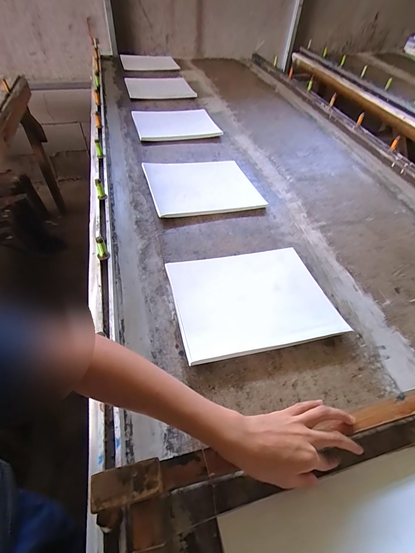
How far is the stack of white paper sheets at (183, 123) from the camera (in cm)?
96.4
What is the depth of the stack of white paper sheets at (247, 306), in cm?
50.9
